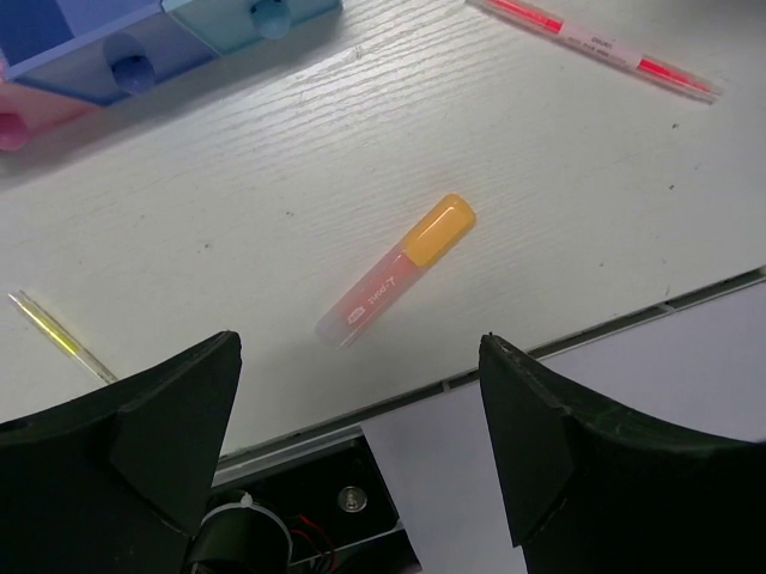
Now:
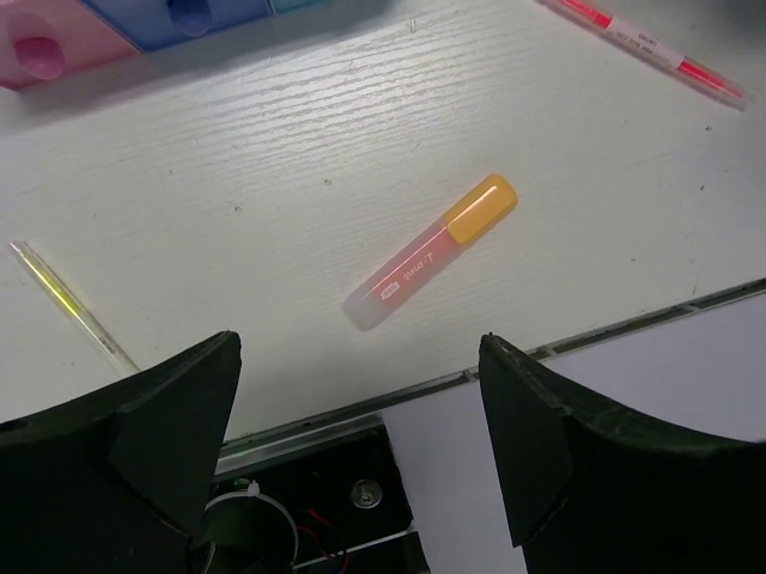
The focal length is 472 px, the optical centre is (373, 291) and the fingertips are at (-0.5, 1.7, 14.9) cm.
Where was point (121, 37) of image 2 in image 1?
[73, 99]
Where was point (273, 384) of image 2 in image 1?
[256, 403]
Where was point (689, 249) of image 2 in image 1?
[660, 250]
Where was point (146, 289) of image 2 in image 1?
[134, 326]
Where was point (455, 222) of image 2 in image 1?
[414, 246]
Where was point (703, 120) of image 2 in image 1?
[669, 118]
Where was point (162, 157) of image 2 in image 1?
[133, 203]
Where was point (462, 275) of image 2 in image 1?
[427, 294]
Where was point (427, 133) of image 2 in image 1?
[382, 157]
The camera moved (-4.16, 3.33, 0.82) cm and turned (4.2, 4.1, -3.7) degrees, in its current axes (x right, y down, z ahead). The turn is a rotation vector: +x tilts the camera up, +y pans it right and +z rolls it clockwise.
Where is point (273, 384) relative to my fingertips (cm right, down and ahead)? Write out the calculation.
In image 1: (256, 403)
Lens distortion: small
Without the rotation = (256, 403) rotated by (-4.2, -4.1, 3.7) degrees = (208, 434)
Disparity in x = 208 − 273 = -65 px
Pixels from centre = 208 − 373 = -165 px
Depth = (focal length × move right − pixels from centre × move ahead) / disparity = (472 × (-4.16) − (-165) × 0.82) / (-65) = (-1963.52 − (-135.3)) / (-65) = -1828.22 / (-65) = 28.1 cm
Right of the camera = (x − centre x) × depth / focal length = (273 − 373) × 28.1 / 472 = -6.0 cm
Down from the camera = (y − centre y) × depth / focal length = (384 − 291) × 28.1 / 472 = 5.5 cm
Offset = (right, down, depth) − fingertips = (-6.0, 5.5, 28.1) − (-0.5, 1.7, 14.9) = (-5.5, 3.8, 13.2) cm
Would closing now pinch that exact spot? no
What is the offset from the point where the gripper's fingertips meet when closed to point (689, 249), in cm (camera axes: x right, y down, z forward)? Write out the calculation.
In image 1: (660, 250)
Lens distortion: small
Without the rotation = (660, 250) rotated by (-4.2, -4.1, 3.7) degrees = (616, 302)
Disparity in x = 616 − 689 = -73 px
Pixels from centre = 616 − 373 = 243 px
Depth = (focal length × move right − pixels from centre × move ahead) / disparity = (472 × (-4.16) − 243 × 0.82) / (-73) = (-1963.52 − 199.26) / (-73) = -2162.78 / (-73) = 29.6 cm
Right of the camera ≈ 20.1 cm
Down from the camera ≈ -2.7 cm
Offset = (right, down, depth) − fingertips = (20.1, -2.7, 29.6) − (-0.5, 1.7, 14.9) = (20.6, -4.4, 14.7) cm
Would closing now pinch that exact spot? no
